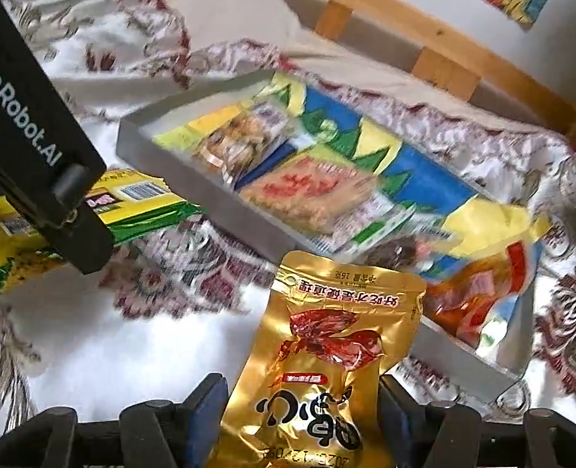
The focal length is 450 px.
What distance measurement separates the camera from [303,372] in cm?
14.2

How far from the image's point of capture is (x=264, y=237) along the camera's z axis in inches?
12.37

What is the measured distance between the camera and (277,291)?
0.17 meters

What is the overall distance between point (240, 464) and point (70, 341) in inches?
5.19

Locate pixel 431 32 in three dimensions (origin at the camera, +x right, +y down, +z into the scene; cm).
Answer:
(25.3, -36.7, 73.2)

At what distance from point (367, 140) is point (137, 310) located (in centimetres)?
34.4

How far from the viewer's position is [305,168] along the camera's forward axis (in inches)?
14.97

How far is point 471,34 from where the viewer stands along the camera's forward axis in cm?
77.0

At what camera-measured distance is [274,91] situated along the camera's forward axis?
0.52 m

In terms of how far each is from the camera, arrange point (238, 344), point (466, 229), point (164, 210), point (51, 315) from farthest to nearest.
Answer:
point (466, 229) → point (238, 344) → point (51, 315) → point (164, 210)

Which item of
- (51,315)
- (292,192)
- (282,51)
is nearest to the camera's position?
(51,315)

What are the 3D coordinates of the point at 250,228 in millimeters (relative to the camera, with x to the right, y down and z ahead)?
(-26, -4, 317)

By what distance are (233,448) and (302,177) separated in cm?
26.5

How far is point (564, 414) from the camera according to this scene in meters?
0.29

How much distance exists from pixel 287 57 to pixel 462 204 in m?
0.37

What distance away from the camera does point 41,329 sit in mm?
204

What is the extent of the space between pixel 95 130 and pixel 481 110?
24.74 inches

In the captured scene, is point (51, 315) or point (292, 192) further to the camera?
point (292, 192)

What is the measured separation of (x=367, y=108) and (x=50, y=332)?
55.4cm

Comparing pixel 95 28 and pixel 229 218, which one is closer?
pixel 229 218

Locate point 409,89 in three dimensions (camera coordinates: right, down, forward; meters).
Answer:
(0.196, -0.238, 0.697)

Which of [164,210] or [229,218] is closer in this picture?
[164,210]

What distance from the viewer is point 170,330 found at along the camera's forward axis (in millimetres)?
242
